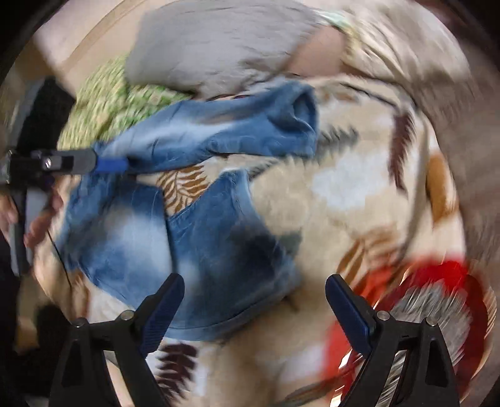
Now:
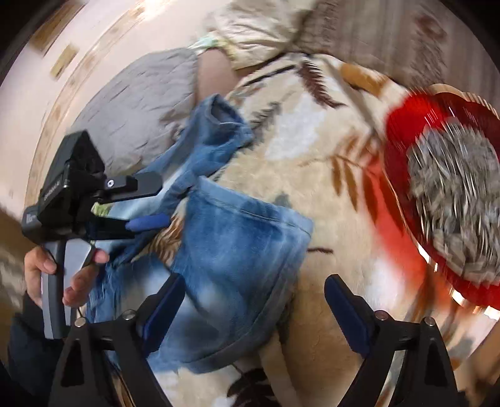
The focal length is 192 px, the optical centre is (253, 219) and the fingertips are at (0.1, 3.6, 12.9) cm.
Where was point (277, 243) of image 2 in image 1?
[265, 282]
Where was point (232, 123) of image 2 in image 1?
[304, 123]
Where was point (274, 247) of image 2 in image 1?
[261, 283]
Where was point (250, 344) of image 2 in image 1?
[200, 337]
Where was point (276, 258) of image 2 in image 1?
[256, 293]
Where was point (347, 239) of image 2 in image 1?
[313, 314]
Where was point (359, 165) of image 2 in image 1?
[370, 264]
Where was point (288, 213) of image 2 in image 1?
[289, 266]
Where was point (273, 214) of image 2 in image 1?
[277, 258]
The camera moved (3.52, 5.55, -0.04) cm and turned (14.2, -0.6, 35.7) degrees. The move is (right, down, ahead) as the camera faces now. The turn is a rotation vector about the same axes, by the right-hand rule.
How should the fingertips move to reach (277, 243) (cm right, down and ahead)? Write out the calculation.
Same point in image 1: (265, 282)
Lens distortion: small
Without the rotation = (265, 282) rotated by (-14.2, 0.6, -35.7) degrees = (322, 315)
Parallax in y = 315 - 243 = 72 px
Pixels from centre = 315 - 219 = 96 px
Depth = (focal length * move down - pixels from centre * move ahead) / parallax = (192 * 5.55 - 96 * (-0.04)) / 72 = (1065.6 - (-3.84)) / 72 = 1069.44 / 72 = 14.9 cm
Right of the camera = (x - centre x) * depth / focal length = (277 - 253) * 14.9 / 192 = 1.9 cm
Down from the camera = (y - centre y) * depth / focal length = (243 - 219) * 14.9 / 192 = 1.9 cm
From the fingertips = (right, down, depth) - fingertips = (1.9, 1.9, 14.9) - (0.1, 3.6, 12.9) = (1.8, -1.7, 2.0) cm
Would closing now pinch that exact spot? no
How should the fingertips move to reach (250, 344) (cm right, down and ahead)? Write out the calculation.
Same point in image 1: (200, 337)
Lens distortion: too large to triangulate
Depth ≈ 12.0 cm
Right of the camera ≈ -0.2 cm
Down from the camera ≈ 9.1 cm
From the fingertips = (right, down, depth) - fingertips = (-0.2, 9.1, 12.0) - (0.1, 3.6, 12.9) = (-0.3, 5.5, -0.9) cm
Would closing now pinch that exact spot? no
